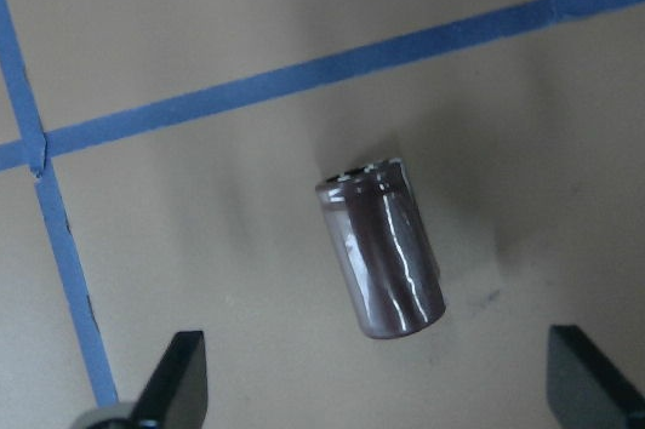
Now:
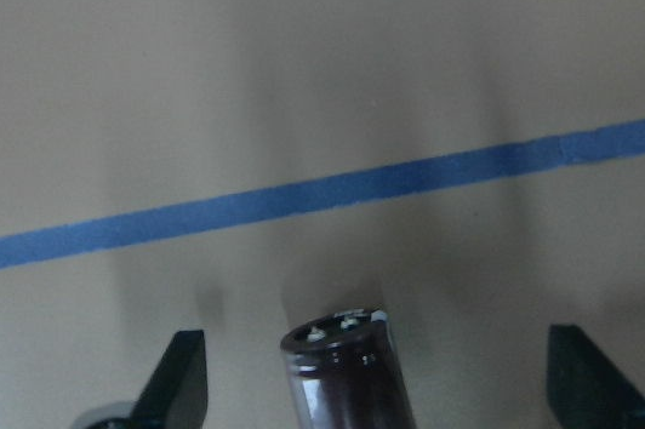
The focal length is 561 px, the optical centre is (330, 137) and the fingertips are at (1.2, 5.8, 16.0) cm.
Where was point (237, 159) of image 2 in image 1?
[268, 41]
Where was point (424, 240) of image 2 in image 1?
[434, 98]
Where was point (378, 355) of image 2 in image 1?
[395, 189]
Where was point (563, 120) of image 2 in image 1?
out of view
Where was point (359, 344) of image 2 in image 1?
[378, 179]
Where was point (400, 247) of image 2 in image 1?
[413, 106]
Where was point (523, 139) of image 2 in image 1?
[517, 3]
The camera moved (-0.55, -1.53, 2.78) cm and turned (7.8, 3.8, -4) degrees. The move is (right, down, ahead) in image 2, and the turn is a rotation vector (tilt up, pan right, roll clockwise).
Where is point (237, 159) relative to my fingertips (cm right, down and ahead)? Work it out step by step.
Same point in image 1: (268, 41)
Lens distortion: small
With the camera's turn undone = (268, 41) rotated by (-7.8, -3.8, 4) degrees = (235, 112)
Shift in y = 112 − 159 = -47 px
Pixels from centre = 112 − 137 = -25 px
Depth = (focal length × move down − pixels from centre × move ahead) / shift = (561 × (-1.53) − (-25) × 2.78) / (-47) = (-858.33 − (-69.5)) / (-47) = -788.83 / (-47) = 16.8 cm
Right of the camera = (x − centre x) × depth / focal length = (237 − 330) × 16.8 / 561 = -2.8 cm
Down from the camera = (y − centre y) × depth / focal length = (159 − 137) × 16.8 / 561 = 0.7 cm
From the fingertips = (right, down, depth) − fingertips = (-2.8, 0.7, 16.8) − (1.2, 5.8, 16.0) = (-4.0, -5.1, 0.8) cm
Between the fingers? no
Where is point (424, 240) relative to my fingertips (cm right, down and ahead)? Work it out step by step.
Same point in image 1: (434, 98)
Lens distortion: small
With the camera's turn undone = (434, 98) rotated by (-7.8, -3.8, 4) degrees = (396, 180)
Shift in y = 180 − 240 = -60 px
Pixels from centre = 180 − 137 = 43 px
Depth = (focal length × move down − pixels from centre × move ahead) / shift = (561 × (-1.53) − 43 × 2.78) / (-60) = (-858.33 − 119.54) / (-60) = -977.87 / (-60) = 16.3 cm
Right of the camera = (x − centre x) × depth / focal length = (424 − 330) × 16.3 / 561 = 2.7 cm
Down from the camera = (y − centre y) × depth / focal length = (240 − 137) × 16.3 / 561 = 3.0 cm
From the fingertips = (right, down, depth) − fingertips = (2.7, 3.0, 16.3) − (1.2, 5.8, 16.0) = (1.5, -2.8, 0.3) cm
Between the fingers? no
